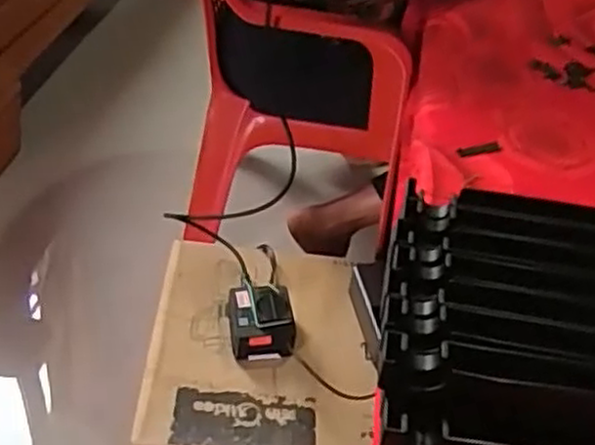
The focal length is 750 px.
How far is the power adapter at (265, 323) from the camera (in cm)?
87.5
